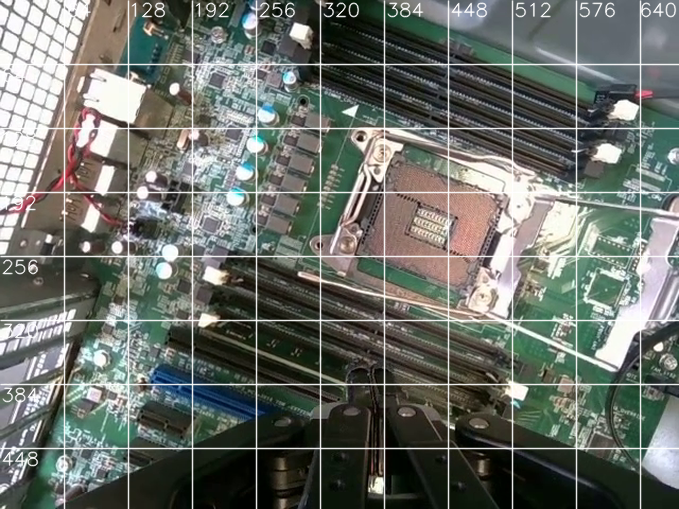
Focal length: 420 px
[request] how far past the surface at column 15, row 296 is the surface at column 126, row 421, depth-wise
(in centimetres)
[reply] 4.7 cm.
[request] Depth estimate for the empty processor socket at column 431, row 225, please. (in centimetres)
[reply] 20.2 cm.
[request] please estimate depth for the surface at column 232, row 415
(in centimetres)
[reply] 20.0 cm.
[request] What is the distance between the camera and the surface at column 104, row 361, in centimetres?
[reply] 20.6 cm.
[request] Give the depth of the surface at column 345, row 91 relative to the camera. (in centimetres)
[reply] 19.7 cm.
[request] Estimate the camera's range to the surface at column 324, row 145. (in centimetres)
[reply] 20.1 cm.
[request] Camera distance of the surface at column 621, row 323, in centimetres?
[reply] 14.9 cm.
